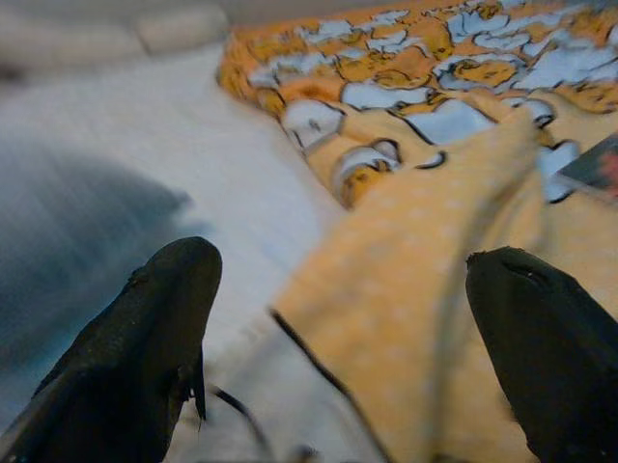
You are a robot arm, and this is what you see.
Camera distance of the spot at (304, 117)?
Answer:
53.9 centimetres
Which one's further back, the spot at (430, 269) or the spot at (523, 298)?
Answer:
the spot at (430, 269)
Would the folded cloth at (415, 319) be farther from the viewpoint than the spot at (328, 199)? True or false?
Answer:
false
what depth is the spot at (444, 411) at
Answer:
27.1 centimetres
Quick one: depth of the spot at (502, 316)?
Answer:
8.6 centimetres
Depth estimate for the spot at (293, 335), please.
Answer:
29.4 centimetres
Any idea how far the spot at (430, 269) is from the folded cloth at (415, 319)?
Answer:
3.6 centimetres
